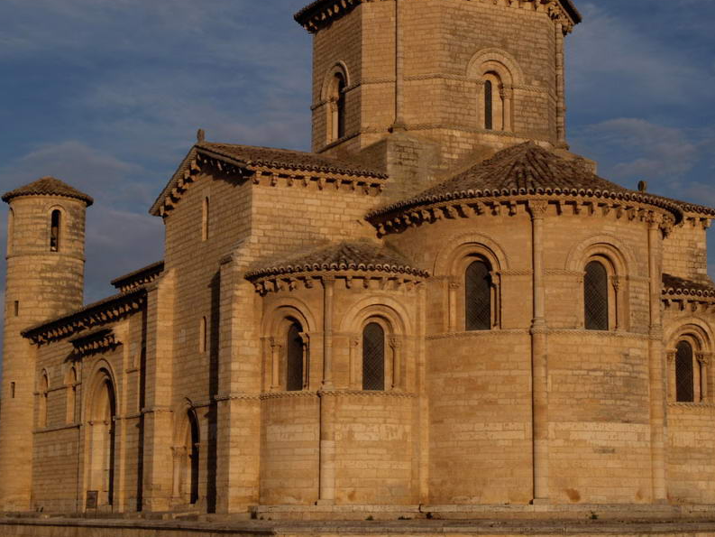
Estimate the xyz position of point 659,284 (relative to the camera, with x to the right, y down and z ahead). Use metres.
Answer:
(7.20, 0.39, 29.71)

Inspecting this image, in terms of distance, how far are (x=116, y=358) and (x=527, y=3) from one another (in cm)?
1609

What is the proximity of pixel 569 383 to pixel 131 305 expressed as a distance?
570 inches

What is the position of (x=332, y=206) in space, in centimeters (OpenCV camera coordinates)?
(-64, -158, 3176)

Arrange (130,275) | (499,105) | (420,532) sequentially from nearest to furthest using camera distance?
(420,532) < (499,105) < (130,275)

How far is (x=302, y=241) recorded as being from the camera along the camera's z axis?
1227 inches

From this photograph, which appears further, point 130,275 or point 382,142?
point 130,275

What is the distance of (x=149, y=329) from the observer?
34682mm

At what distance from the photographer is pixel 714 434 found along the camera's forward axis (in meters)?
32.8

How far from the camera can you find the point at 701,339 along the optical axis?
33137 millimetres

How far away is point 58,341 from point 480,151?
1798 centimetres

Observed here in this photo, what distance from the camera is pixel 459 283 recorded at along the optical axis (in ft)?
97.0

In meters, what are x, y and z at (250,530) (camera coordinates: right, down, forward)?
(-1.74, 4.25, 20.51)

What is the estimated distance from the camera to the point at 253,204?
30.8m

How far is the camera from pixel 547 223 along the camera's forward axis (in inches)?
1133

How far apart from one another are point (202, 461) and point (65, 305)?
16679mm

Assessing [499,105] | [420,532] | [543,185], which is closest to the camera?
[420,532]

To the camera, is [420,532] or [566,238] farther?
[566,238]

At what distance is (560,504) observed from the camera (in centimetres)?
2766

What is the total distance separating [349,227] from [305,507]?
24.1ft

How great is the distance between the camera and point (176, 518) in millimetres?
30612

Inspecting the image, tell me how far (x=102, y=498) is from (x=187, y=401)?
7.49 metres

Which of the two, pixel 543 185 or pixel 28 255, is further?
pixel 28 255
